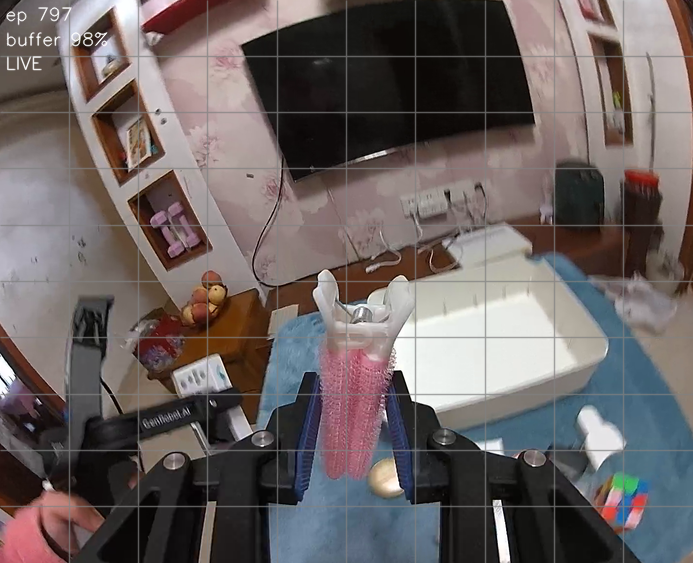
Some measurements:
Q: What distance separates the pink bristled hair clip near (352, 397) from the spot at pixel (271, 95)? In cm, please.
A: about 110 centimetres
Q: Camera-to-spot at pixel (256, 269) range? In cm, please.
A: about 134 centimetres
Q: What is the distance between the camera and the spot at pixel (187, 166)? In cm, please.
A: about 96 centimetres
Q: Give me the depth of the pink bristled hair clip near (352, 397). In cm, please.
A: about 10 centimetres
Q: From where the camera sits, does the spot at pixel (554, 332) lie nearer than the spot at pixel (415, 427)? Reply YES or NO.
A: NO
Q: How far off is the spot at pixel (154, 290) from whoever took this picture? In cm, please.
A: about 224 centimetres
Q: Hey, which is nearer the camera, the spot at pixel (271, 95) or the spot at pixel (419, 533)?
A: the spot at pixel (419, 533)
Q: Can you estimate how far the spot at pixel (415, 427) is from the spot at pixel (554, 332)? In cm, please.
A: about 45 centimetres
